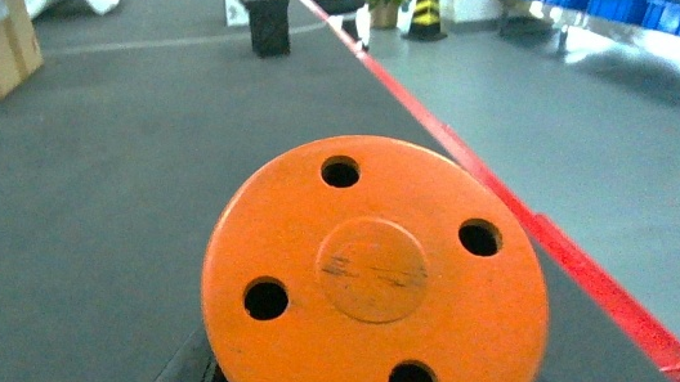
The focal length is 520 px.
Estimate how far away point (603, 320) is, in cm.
43.9
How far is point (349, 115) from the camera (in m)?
0.884
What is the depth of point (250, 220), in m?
0.068
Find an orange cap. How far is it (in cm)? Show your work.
Location: (375, 297)
Edge pixels: (226, 376), (520, 228)
Span in pixels = sqrt((520 - 226)^2 + (376 - 228)^2) = 329 px
Real span: about 4.3 cm
Depth = focal length * real span / span in pixels = 520 * 4.3 / 329 = 6.8 cm
